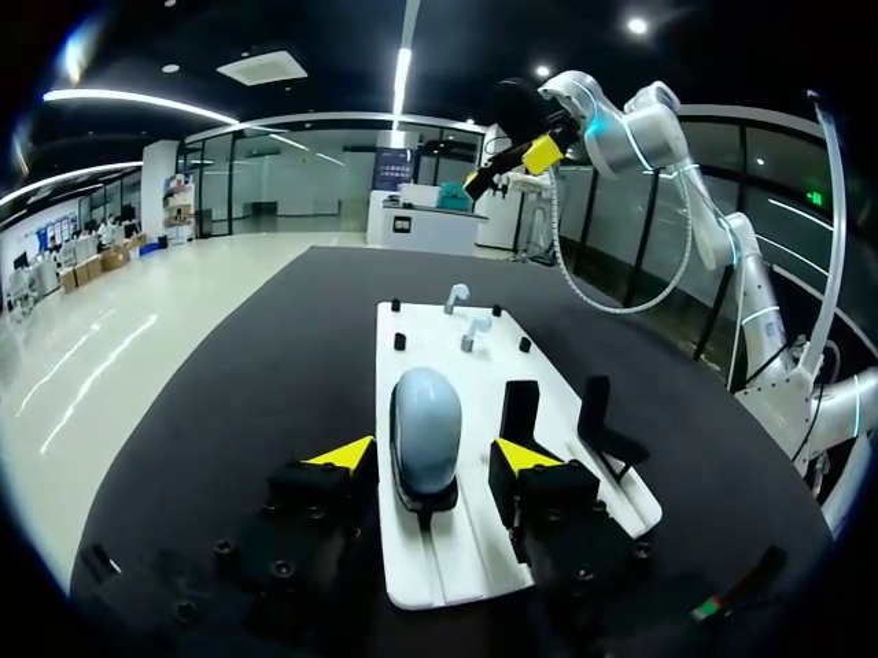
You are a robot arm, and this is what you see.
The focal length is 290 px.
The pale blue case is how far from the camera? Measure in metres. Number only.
0.097
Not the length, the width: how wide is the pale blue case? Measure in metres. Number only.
0.024
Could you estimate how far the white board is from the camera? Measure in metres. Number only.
0.090
